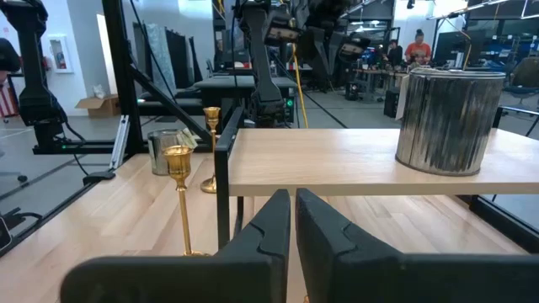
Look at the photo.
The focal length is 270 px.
- Which direction along the image's vertical axis must the gripper shift to point at the silver can at <453, 96>?
- Up
- How far is the silver can at <453, 96> from where the picture was taken? Measure in inches.
- 9 inches
- to reach the silver can at <453, 96> do the jaws go right? Answer yes or no.
- Yes
